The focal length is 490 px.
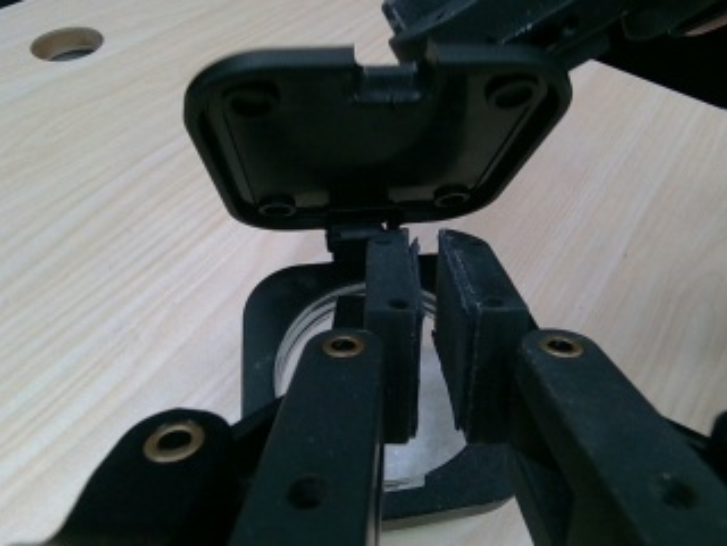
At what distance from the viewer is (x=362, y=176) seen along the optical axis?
118mm

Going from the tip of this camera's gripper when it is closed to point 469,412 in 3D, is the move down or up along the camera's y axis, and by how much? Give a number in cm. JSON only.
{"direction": "down", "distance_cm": 2.2}

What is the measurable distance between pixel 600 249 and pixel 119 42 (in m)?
0.374

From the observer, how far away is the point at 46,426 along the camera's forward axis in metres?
0.205

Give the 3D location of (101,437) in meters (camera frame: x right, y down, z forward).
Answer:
(-0.105, 0.066, 0.203)

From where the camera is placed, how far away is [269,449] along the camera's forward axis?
5.6cm

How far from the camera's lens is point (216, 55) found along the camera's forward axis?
0.375m

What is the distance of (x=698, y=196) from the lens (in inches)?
11.54

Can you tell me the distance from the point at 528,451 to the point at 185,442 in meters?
0.051

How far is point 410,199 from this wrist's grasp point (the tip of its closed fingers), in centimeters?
3.8

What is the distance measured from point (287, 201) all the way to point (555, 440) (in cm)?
8.7

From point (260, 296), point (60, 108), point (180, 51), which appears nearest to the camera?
point (260, 296)

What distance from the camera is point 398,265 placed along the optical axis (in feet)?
0.307

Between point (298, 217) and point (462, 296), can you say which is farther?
point (298, 217)

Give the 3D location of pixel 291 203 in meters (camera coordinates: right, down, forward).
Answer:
(-0.018, -0.018, 0.127)

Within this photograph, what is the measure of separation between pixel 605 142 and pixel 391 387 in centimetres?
30.8

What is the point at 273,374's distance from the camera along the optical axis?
13.1cm

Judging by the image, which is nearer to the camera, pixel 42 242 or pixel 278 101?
pixel 278 101

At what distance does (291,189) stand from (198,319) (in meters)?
0.137

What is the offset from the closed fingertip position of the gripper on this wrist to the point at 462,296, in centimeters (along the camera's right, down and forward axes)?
(0.1, 0.2, -2.6)

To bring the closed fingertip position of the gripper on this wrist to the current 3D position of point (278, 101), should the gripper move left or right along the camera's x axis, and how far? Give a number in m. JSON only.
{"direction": "left", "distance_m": 0.031}

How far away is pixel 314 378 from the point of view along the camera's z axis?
2.69 inches

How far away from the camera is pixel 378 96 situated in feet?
0.315

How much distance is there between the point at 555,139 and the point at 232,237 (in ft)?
0.713

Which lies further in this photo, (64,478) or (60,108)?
(60,108)

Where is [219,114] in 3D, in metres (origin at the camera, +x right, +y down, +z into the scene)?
(-0.026, -0.028, 0.089)

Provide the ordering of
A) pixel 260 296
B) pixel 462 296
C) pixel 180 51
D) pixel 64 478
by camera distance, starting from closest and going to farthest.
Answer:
pixel 462 296
pixel 260 296
pixel 64 478
pixel 180 51
